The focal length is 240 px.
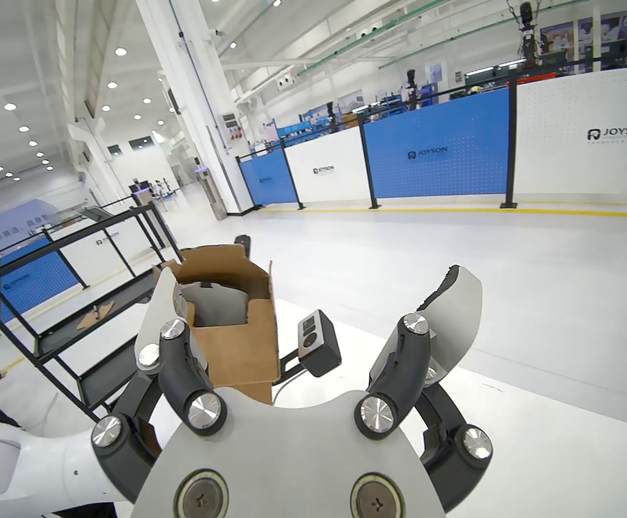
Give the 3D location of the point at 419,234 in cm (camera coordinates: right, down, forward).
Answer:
(117.9, -22.3, 226.5)

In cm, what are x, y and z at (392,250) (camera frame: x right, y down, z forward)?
(86.0, -6.0, 215.6)

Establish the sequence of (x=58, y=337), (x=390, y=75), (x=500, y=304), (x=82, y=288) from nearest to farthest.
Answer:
(x=58, y=337) < (x=500, y=304) < (x=82, y=288) < (x=390, y=75)

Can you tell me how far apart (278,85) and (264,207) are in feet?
10.062

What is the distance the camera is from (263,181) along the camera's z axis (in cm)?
433.6

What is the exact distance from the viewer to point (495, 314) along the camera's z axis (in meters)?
1.281

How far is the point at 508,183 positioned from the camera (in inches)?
86.08

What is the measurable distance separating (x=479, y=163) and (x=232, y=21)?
4940 mm

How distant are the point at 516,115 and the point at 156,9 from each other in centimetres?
445.3

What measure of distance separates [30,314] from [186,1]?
15.782ft

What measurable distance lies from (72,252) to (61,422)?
2.722 metres

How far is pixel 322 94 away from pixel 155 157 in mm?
4040

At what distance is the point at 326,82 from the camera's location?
5.093 meters

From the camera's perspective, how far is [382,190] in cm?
309.4

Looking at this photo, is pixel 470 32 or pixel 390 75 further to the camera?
pixel 390 75

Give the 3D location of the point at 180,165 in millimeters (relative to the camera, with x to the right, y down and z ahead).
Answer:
(-2746, -2135, 5475)

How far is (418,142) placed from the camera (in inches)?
99.43

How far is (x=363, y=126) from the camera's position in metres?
2.819

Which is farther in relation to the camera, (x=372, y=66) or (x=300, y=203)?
(x=372, y=66)

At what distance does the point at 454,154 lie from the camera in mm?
2371

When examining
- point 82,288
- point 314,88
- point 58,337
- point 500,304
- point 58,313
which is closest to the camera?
point 58,337

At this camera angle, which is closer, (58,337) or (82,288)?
(58,337)

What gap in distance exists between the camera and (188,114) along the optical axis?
3711 millimetres
